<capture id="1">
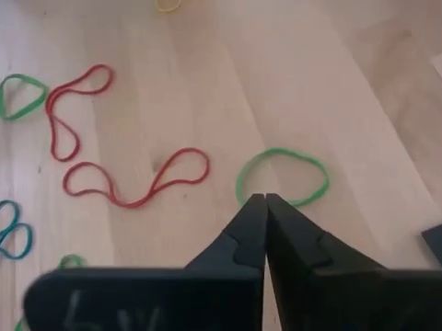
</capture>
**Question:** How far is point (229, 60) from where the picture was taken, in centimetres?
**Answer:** 26.9 cm.

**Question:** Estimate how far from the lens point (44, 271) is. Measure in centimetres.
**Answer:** 25.1 cm.

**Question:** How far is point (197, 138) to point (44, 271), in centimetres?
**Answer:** 16.7 cm.

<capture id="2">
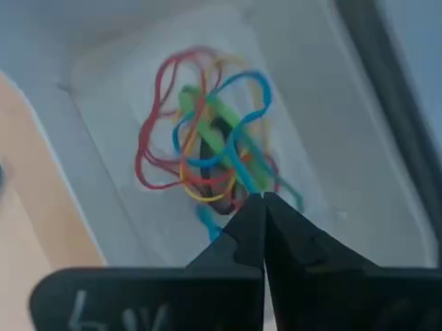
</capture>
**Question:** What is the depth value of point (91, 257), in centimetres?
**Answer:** 19.0 cm.

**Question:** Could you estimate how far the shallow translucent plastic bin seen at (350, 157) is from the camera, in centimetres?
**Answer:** 20.3 cm.

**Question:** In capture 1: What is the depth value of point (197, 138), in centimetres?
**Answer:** 25.2 cm.

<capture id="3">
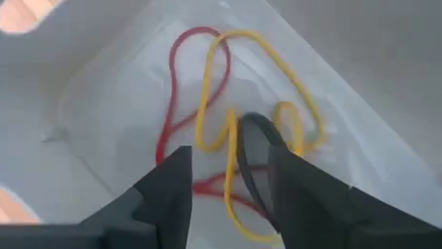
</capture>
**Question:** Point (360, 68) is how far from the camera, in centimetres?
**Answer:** 14.8 cm.

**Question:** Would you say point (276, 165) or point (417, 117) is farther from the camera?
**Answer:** Point (417, 117).

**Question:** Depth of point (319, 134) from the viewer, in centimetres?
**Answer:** 16.2 cm.

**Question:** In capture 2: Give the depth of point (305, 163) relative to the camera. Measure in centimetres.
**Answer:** 20.1 cm.

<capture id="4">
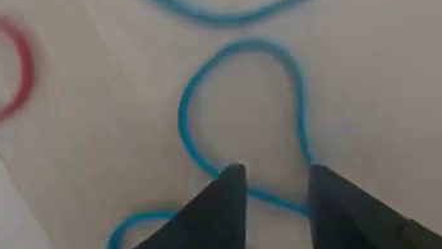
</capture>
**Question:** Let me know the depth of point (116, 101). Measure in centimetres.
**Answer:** 12.2 cm.

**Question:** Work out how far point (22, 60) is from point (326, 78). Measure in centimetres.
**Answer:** 8.8 cm.

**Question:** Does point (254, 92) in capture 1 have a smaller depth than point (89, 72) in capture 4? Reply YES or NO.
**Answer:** NO.

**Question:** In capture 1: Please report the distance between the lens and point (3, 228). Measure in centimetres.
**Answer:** 27.6 cm.

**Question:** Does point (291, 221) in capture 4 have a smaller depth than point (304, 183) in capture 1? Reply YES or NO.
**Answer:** YES.

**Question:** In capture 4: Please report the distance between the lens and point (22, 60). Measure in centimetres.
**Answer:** 12.3 cm.

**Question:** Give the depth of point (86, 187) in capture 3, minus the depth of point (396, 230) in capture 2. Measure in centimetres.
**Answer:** -5.7 cm.

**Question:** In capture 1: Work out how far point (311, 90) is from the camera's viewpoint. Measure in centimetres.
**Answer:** 23.9 cm.

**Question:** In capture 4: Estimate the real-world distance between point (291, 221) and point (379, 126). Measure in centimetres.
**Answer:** 3.7 cm.

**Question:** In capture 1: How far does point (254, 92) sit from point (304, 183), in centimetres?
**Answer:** 8.9 cm.

